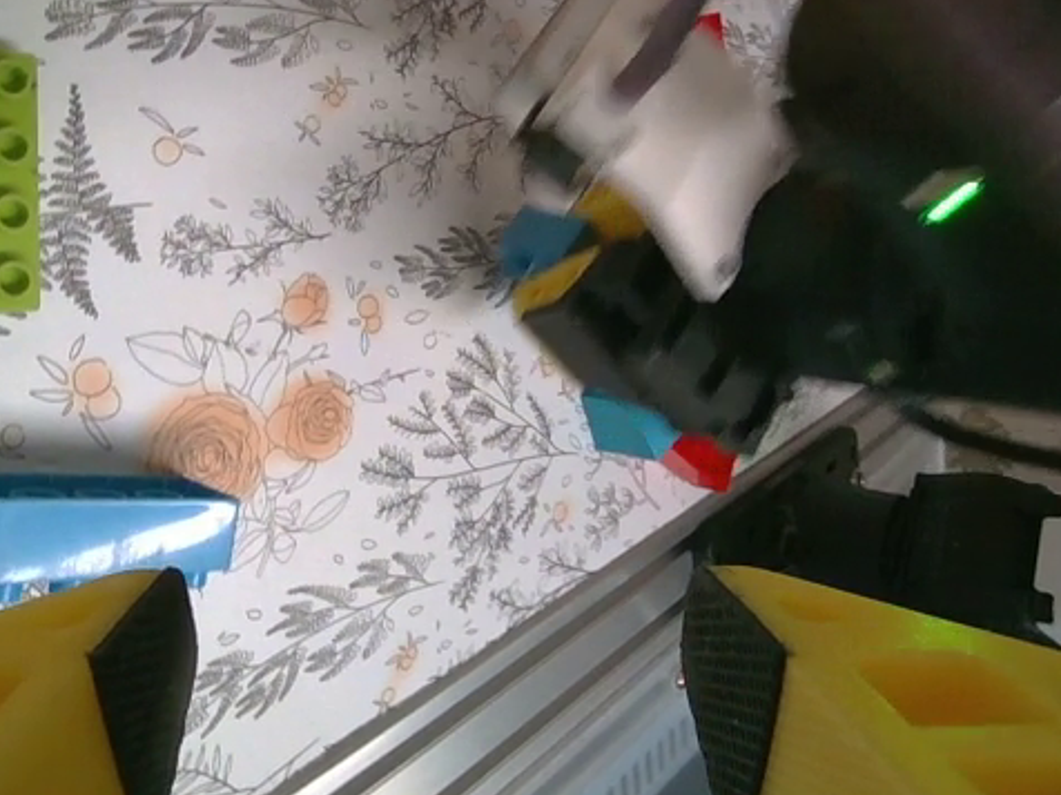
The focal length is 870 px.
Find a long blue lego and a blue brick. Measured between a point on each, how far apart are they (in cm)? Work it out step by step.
Long blue lego: at (21, 528), depth ≈ 19.2 cm
Blue brick: at (625, 428), depth ≈ 37.2 cm
Offset across the image ≈ 17.6 cm
Depth offset = 37.2 - 19.2 = 18.0 cm
Total distance = sqrt(offset across the image^2 + depth offset^2) = sqrt(17.6^2 + 18.0^2) = 25.2 cm
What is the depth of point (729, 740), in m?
0.081
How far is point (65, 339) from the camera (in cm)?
22.9
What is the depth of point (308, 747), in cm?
28.7
